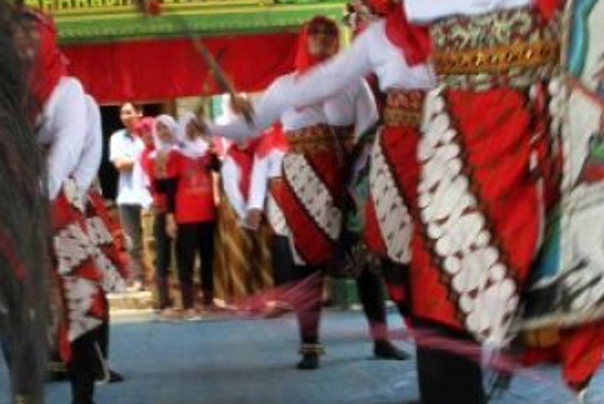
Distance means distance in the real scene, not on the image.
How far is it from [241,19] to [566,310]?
7.71m

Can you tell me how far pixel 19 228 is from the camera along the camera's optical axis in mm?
1993

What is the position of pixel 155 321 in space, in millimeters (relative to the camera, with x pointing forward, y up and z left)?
(8360, -952, 1171)

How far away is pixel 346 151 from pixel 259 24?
5068 mm

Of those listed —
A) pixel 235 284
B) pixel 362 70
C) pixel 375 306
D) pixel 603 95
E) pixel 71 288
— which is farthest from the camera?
pixel 235 284

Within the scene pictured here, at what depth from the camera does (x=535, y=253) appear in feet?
7.23

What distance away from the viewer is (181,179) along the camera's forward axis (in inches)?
340

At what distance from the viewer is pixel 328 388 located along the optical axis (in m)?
4.67

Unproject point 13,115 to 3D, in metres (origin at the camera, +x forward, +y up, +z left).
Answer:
(2.01, 0.17, 0.56)

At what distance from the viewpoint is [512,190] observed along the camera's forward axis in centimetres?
220

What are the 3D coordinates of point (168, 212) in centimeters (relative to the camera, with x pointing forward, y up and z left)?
(902, -9, 115)

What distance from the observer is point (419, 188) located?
2.38 m

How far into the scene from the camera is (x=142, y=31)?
955cm

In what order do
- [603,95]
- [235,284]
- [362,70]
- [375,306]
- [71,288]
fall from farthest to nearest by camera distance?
[235,284] → [375,306] → [71,288] → [362,70] → [603,95]

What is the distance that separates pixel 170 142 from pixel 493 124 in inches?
242

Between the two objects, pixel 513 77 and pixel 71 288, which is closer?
pixel 513 77

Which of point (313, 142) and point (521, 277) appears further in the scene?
point (313, 142)

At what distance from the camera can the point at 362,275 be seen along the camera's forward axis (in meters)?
5.29

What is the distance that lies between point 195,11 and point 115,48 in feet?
2.73

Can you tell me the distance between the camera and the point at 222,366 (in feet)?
18.2

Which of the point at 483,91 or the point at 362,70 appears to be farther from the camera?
the point at 362,70

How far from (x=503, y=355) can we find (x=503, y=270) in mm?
200

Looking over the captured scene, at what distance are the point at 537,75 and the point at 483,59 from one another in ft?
0.40
